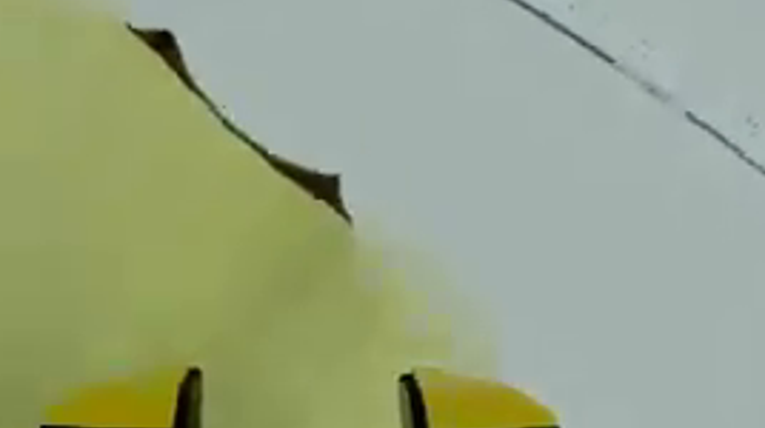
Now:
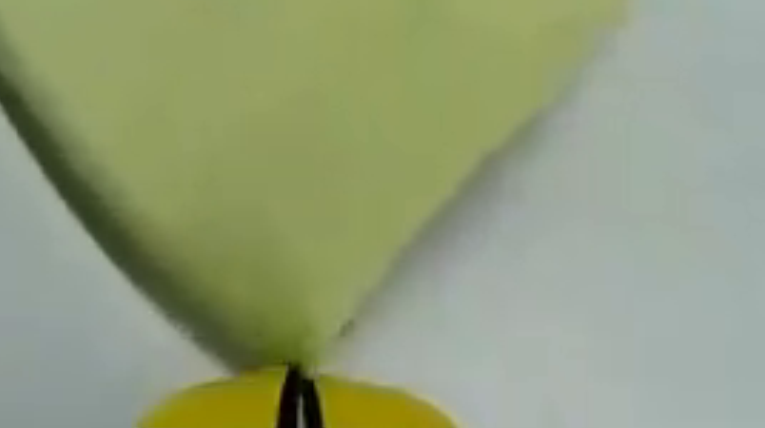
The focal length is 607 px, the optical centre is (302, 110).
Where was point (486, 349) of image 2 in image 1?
out of view
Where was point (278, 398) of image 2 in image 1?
on the gripper
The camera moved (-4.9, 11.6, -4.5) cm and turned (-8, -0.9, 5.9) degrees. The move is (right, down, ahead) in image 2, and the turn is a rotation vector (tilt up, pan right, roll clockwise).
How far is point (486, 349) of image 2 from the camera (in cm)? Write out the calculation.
Match in image 1: out of view, so can't triangulate
Estimated depth ≈ 13.3 cm
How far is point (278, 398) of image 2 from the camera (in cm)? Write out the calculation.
Match in image 1: it moves with the camera, so can't triangulate
Estimated depth ≈ 9.9 cm
